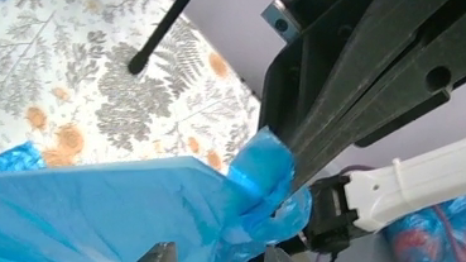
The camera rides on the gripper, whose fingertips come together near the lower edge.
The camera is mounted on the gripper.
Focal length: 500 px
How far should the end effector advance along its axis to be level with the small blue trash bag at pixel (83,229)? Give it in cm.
4.1 cm

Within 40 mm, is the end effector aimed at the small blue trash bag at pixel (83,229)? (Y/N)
N

